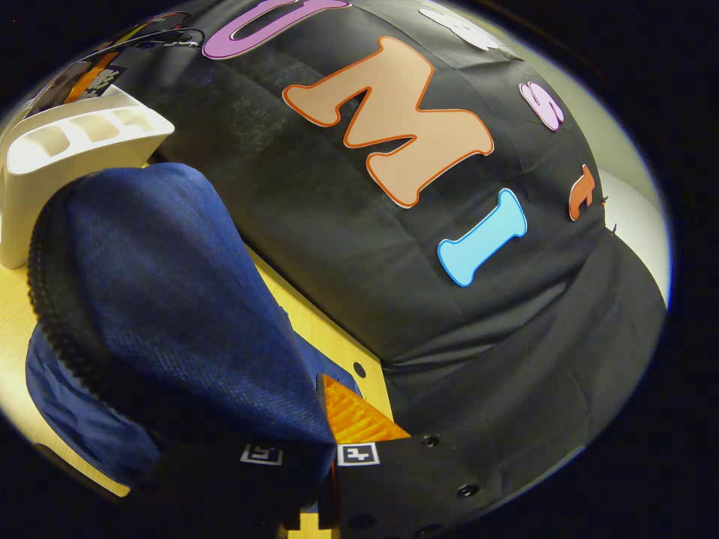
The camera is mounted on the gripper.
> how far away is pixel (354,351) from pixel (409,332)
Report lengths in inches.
About 6.4 in.
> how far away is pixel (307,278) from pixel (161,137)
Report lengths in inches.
About 16.9 in.
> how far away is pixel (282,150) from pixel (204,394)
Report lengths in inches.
About 17.5 in.
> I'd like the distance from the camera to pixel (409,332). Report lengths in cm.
About 64.0 cm.
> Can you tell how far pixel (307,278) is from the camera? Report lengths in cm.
About 52.7 cm.
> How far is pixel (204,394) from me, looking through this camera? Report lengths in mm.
About 60 mm.
